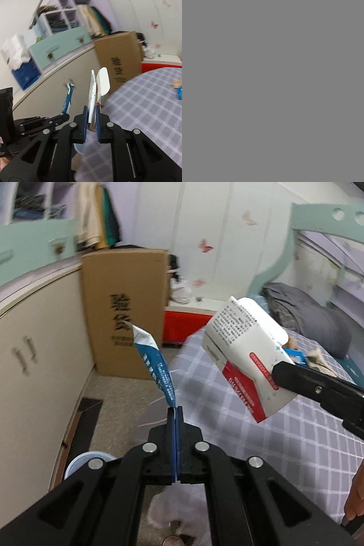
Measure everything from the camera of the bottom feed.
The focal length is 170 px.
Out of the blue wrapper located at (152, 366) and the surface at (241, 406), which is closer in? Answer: the blue wrapper located at (152, 366)
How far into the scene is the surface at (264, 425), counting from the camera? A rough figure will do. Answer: 201 mm
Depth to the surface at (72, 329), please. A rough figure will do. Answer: 750 mm
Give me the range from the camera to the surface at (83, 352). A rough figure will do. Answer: 911 mm
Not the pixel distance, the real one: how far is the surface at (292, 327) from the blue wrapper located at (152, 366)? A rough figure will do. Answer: 1189 mm
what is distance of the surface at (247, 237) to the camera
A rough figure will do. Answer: 1125 mm
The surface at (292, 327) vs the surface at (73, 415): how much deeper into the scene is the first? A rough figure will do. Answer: 167 mm
